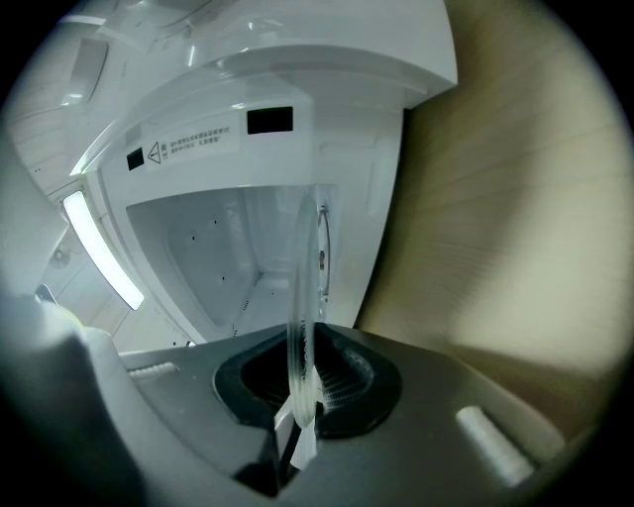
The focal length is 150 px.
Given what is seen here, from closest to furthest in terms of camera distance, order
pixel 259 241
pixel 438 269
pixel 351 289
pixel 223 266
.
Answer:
pixel 438 269 → pixel 351 289 → pixel 223 266 → pixel 259 241

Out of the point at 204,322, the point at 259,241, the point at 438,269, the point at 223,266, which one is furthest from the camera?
the point at 259,241

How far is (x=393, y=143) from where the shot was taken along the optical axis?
0.210ft

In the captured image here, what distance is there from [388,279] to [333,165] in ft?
0.328

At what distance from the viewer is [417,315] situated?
0.083 m

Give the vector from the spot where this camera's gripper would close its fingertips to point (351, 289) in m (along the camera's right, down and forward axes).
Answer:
(0.037, -0.021, 0.018)

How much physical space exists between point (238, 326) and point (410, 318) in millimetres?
348

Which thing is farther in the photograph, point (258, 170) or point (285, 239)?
point (285, 239)

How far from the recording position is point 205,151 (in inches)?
2.59

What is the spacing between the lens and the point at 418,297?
0.083m

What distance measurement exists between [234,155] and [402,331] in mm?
164

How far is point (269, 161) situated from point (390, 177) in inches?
2.67

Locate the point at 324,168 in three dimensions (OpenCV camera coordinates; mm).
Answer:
(5, -44, 73)

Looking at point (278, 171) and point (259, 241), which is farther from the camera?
point (259, 241)

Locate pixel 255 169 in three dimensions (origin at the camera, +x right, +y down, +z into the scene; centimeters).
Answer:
(-3.3, -4.6, 7.3)

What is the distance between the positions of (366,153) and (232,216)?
0.342 m

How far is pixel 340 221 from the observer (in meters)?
0.090

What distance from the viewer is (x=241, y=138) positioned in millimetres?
64

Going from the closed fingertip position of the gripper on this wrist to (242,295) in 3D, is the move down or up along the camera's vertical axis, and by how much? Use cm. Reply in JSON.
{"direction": "down", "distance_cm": 5.9}

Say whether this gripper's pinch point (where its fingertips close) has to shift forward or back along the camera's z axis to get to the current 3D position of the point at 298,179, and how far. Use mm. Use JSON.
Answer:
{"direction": "back", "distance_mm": 29}

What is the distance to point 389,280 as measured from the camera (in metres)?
0.119

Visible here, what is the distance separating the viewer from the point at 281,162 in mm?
71

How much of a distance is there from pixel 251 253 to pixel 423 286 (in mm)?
425

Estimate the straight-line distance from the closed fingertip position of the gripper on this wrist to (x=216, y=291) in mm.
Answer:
233

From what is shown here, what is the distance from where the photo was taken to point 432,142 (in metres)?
0.058

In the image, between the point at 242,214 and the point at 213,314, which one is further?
the point at 242,214

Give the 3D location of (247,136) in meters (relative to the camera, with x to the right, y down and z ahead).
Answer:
(-0.036, -0.062, 0.063)
